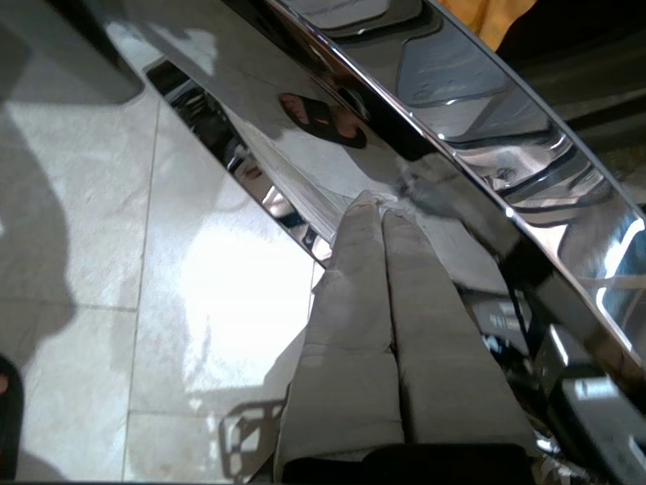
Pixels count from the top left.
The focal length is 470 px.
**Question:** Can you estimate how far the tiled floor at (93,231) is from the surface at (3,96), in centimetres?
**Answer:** 31.9 cm

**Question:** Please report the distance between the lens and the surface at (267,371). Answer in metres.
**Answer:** 1.072 m

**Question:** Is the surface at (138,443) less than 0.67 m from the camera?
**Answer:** No

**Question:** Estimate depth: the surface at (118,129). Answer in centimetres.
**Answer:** 104.3 cm

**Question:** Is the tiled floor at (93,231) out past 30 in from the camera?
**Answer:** Yes

